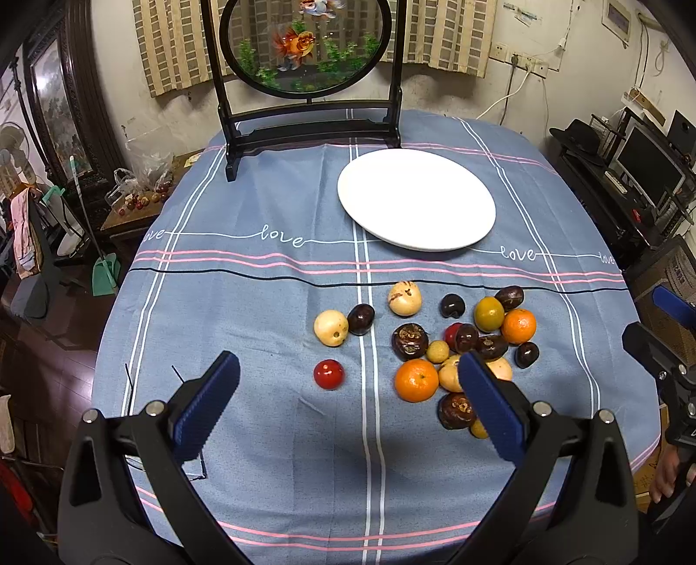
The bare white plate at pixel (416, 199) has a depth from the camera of 42.1 centimeters.
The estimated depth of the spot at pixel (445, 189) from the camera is 43.7 centimeters.
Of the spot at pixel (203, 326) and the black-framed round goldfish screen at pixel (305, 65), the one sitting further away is the black-framed round goldfish screen at pixel (305, 65).
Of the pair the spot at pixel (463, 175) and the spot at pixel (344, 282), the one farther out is the spot at pixel (463, 175).
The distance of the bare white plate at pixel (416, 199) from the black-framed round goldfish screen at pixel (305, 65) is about 32.4 centimeters.
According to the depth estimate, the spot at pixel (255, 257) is 35.1 centimeters from the camera.
